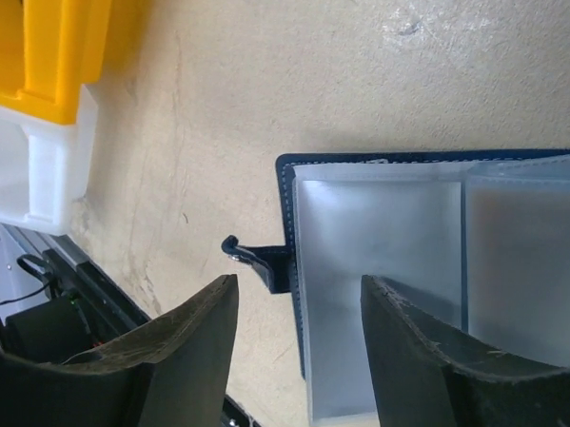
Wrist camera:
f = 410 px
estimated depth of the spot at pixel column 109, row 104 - 284 mm
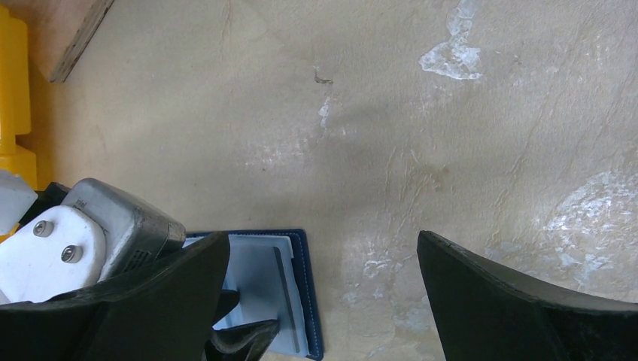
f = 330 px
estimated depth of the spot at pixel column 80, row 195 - 109 mm
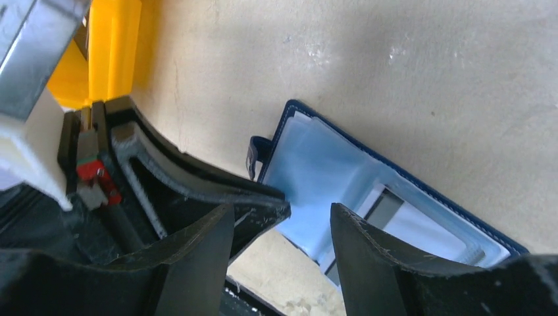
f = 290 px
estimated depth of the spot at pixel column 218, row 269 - 112 mm
